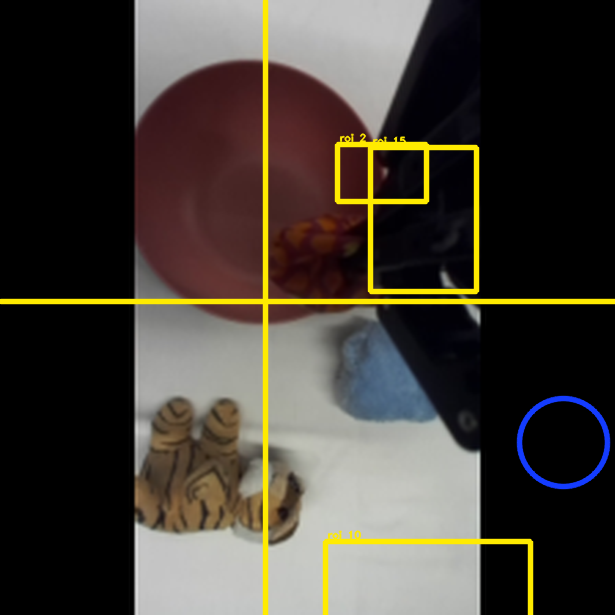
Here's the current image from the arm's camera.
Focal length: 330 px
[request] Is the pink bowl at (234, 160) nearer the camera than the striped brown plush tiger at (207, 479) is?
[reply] No
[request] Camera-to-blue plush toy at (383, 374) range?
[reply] 24.3 cm
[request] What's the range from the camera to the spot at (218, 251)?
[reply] 26.9 cm
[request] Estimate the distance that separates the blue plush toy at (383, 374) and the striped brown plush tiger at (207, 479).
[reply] 13.7 cm
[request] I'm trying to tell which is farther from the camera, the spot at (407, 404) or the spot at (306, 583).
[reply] The spot at (306, 583)
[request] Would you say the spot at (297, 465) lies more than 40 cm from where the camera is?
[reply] No
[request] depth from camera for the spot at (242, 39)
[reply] 27.3 cm
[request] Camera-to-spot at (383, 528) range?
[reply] 30.8 cm
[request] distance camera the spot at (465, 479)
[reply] 31.8 cm
